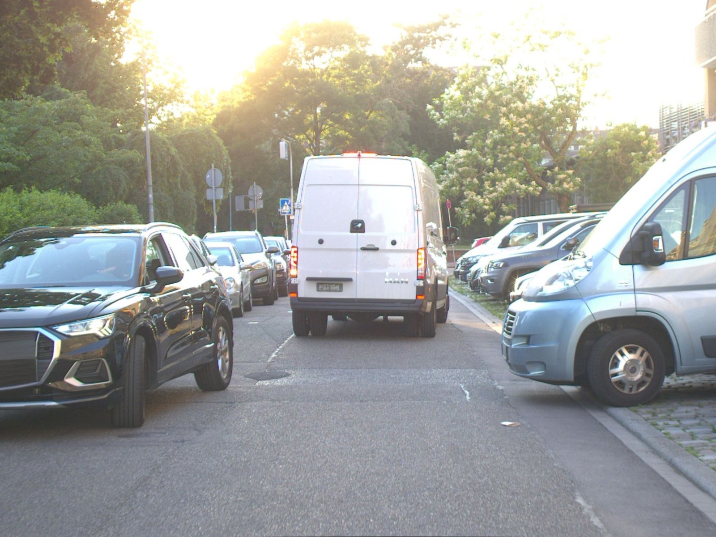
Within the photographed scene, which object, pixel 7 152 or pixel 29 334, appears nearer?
pixel 29 334

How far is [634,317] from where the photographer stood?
1328 cm

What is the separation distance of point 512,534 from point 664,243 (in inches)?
222

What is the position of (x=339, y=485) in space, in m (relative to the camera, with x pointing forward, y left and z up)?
(8.87, 0.11, -1.24)

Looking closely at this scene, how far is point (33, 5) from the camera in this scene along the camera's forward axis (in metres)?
24.8

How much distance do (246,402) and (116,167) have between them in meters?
41.6

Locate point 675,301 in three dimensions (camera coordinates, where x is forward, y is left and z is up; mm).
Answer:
(12959, -2685, -281)

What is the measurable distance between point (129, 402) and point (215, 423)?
73 cm

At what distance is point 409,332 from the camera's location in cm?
2217

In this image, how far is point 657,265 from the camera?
13.0m

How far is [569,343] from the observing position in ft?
42.7

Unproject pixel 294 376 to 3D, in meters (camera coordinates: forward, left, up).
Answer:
(15.98, 0.66, -1.12)

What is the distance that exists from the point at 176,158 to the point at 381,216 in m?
35.3

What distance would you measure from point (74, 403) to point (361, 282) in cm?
1004

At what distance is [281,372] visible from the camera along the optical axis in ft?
53.6

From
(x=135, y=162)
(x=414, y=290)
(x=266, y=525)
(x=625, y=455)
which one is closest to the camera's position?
(x=266, y=525)

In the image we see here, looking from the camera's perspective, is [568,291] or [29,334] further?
[568,291]

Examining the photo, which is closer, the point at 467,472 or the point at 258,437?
the point at 467,472

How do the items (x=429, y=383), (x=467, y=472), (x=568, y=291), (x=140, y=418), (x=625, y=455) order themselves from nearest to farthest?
(x=467, y=472) → (x=625, y=455) → (x=140, y=418) → (x=568, y=291) → (x=429, y=383)

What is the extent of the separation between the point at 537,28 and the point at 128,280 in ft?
215

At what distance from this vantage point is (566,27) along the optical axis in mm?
73887

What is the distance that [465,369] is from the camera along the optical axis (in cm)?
1658

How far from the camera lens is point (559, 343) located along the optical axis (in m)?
13.0
